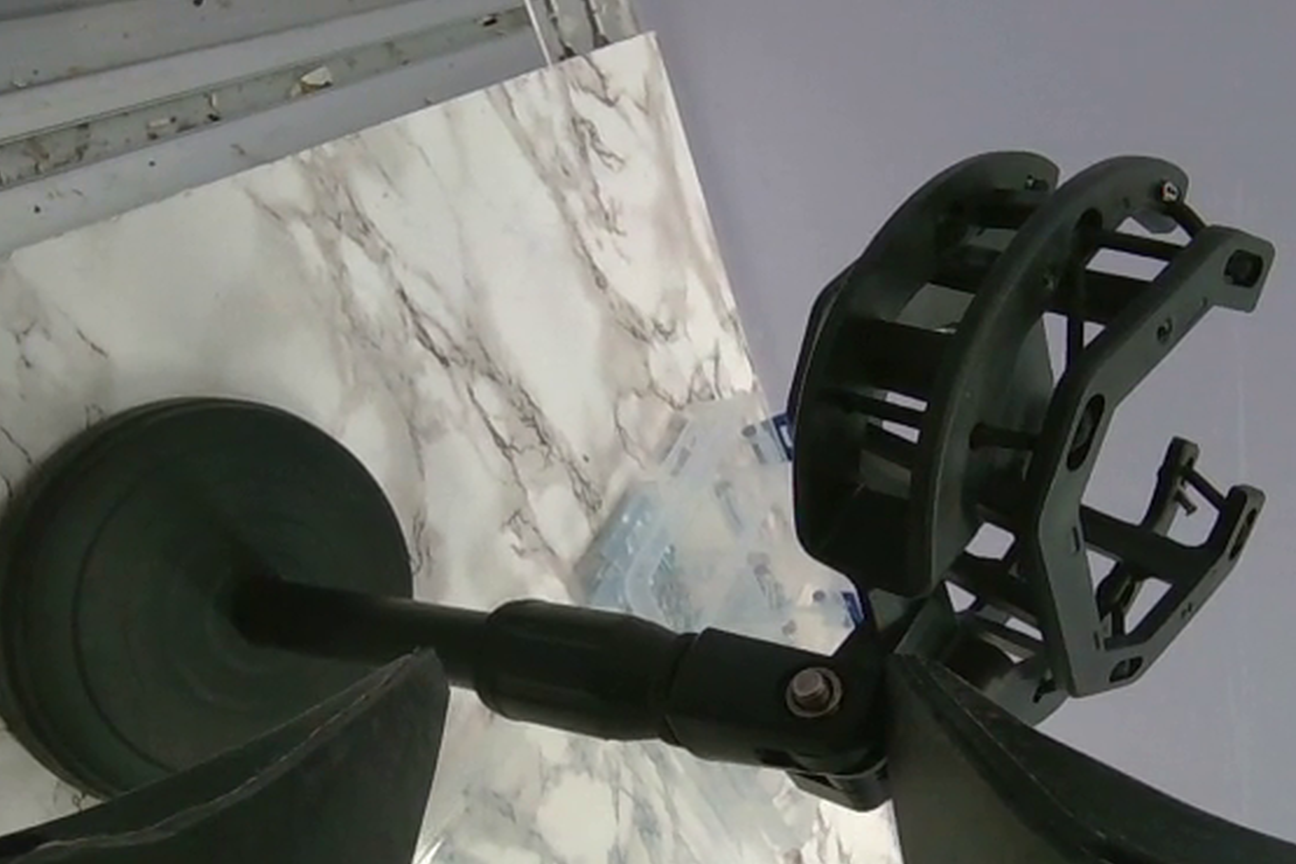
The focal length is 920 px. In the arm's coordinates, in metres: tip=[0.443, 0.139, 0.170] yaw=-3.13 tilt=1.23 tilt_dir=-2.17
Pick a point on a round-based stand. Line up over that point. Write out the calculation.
Round-based stand: at (120, 671)
Where the gripper would land: (185, 648)
Error right in the picture ≈ -0.015 m
Error up in the picture ≈ -0.005 m
Picture right, in the arm's axes = (cos(yaw), sin(yaw)) = (cos(-3.13), sin(-3.13)) = (-1.000, -0.012)
Picture up, in the arm's axes = (-sin(yaw), cos(yaw)) = (0.012, -1.000)
Move = error right × picture right + error up × picture up = -0.015 × (-1.000, -0.012) + (-0.005) × (0.012, -1.000) = (0.015, 0.005) m
Goal = tip + move = (0.443, 0.139) + (0.015, 0.005) = (0.458, 0.144) m
Length of the move = √(0.015² + 0.005²) = 0.016 m
Already lined up (within 0.02 m)? 0.016 < 0.02, so yes
